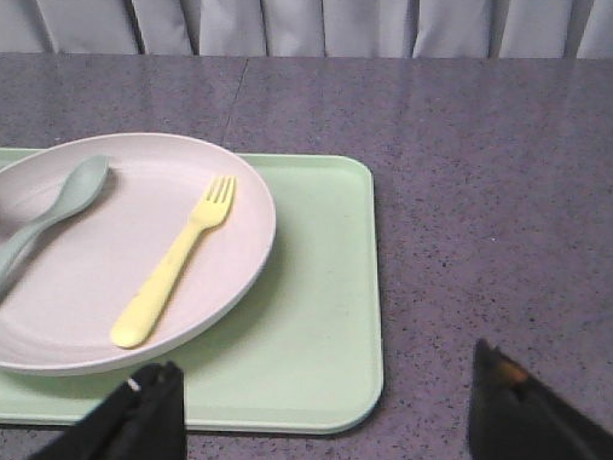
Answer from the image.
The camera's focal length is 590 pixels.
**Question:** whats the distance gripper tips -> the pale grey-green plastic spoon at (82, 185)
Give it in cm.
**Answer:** Distance is 40.4 cm.

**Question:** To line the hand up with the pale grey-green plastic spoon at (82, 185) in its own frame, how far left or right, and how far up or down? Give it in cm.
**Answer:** The gripper should go 18.5 cm left and 5.5 cm down.

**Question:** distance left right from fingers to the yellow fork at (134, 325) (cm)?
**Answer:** Close to 11.5 cm left.

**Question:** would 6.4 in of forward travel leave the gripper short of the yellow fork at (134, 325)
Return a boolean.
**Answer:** True

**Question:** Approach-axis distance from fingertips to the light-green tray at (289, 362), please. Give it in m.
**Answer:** 0.206 m ahead.

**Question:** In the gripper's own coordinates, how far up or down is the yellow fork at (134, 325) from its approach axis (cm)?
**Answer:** In the end effector's frame, the vertical correction needed to align with the yellow fork at (134, 325) is 11.0 cm down.

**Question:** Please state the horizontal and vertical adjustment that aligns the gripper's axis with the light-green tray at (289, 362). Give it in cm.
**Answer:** In the tool frame, pointing the fingers straight at the light-green tray at (289, 362) calls for a shift of 1.8 cm left and 12.1 cm down.

